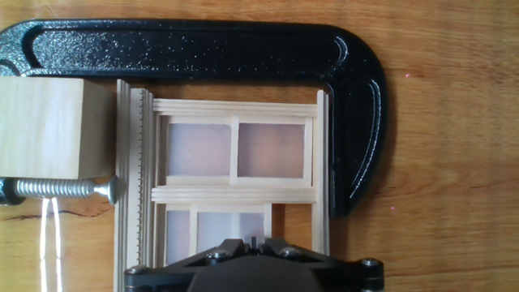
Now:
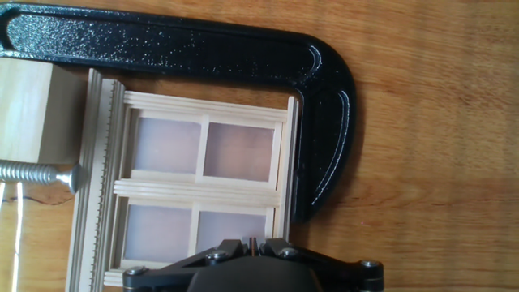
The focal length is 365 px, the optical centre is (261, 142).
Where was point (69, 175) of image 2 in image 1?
[107, 187]
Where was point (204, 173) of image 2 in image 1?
[238, 175]
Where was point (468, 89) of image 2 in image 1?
[499, 67]
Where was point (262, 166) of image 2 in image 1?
[295, 163]
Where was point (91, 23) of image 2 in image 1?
[113, 34]
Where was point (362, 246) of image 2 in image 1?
[403, 235]
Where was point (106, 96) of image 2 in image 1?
[136, 105]
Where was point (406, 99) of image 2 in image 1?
[437, 82]
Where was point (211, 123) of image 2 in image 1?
[240, 124]
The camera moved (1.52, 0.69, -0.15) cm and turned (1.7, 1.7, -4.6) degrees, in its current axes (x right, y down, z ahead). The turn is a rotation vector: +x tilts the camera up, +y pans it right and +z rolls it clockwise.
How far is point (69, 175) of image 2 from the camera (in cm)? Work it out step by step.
In image 1: (107, 187)
Lens distortion: small
Corrected for the turn = (107, 187) rotated by (-1.7, -1.7, 4.6) degrees = (90, 186)
Disparity in x = 90 - 69 = 21 px
Pixels from centre = 90 - 261 = -171 px
Depth = (focal length * move right - pixels from centre * move ahead) / disparity = (365 * 1.52 - (-171) * (-0.15)) / 21 = (554.8 - 25.65) / 21 = 529.15 / 21 = 25.2 cm
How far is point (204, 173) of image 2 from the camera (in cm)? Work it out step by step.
In image 1: (238, 175)
Lens distortion: small
Corrected for the turn = (238, 175) rotated by (-1.7, -1.7, 4.6) degrees = (224, 184)
Disparity in x = 224 - 204 = 20 px
Pixels from centre = 224 - 261 = -37 px
Depth = (focal length * move right - pixels from centre * move ahead) / disparity = (365 * 1.52 - (-37) * (-0.15)) / 20 = (554.8 - 5.55) / 20 = 549.25 / 20 = 27.5 cm
